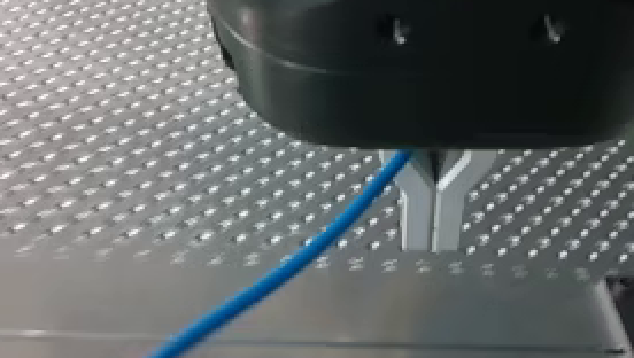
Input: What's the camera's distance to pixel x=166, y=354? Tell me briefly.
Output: Looks like 34.8 cm.
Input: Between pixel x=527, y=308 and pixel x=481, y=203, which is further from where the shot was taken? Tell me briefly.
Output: Probably pixel x=481, y=203.
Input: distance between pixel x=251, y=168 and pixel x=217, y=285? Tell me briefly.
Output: roughly 10.0 cm
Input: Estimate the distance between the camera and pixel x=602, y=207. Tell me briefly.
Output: Estimated at 46.1 cm.
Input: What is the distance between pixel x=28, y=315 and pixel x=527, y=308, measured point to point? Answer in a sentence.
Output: They're about 26.4 cm apart.
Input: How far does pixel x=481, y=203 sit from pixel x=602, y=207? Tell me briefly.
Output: Roughly 8.7 cm in a straight line.
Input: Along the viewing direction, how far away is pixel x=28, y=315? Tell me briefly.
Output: Somewhere near 35.9 cm.
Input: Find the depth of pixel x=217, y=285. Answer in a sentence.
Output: The depth is 38.3 cm.
